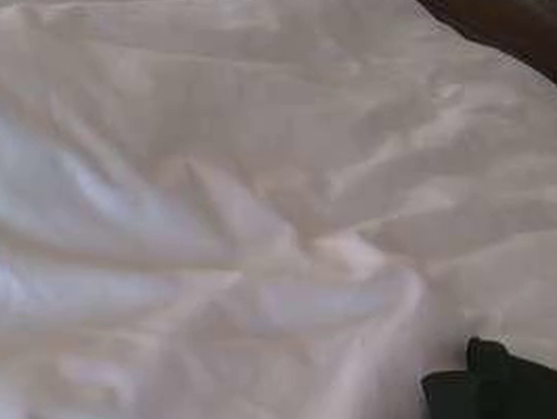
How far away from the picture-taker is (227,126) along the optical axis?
2.019 feet

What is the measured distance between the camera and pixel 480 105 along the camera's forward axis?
109.4cm

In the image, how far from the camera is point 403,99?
0.94m

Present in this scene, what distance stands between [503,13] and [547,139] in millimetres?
2022

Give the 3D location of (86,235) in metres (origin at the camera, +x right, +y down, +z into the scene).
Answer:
(-0.097, 0.013, 0.415)

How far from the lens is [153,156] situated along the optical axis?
0.50 metres

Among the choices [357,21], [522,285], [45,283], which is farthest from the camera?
[357,21]

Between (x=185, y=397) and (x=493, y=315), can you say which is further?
(x=493, y=315)

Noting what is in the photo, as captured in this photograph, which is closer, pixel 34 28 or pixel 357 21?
pixel 34 28

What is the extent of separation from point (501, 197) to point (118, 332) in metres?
0.50

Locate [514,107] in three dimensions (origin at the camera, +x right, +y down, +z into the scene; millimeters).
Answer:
(317, -135, 1144)

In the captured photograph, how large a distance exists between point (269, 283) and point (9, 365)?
15.7 centimetres

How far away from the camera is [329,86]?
826 mm

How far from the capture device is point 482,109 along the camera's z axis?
1.07 metres

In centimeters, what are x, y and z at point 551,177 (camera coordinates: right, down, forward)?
(29.6, -3.4, 91.5)

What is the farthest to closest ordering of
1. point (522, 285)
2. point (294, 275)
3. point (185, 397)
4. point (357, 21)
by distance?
point (357, 21) > point (522, 285) > point (294, 275) > point (185, 397)

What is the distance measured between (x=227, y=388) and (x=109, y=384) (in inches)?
2.21

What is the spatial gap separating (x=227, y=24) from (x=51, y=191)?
42.8 cm

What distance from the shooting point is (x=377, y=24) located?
1303 millimetres

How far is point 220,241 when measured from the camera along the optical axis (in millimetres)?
478

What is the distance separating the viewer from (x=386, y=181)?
2.262ft

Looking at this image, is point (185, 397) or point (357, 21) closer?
point (185, 397)

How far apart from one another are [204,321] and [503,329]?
0.774 feet
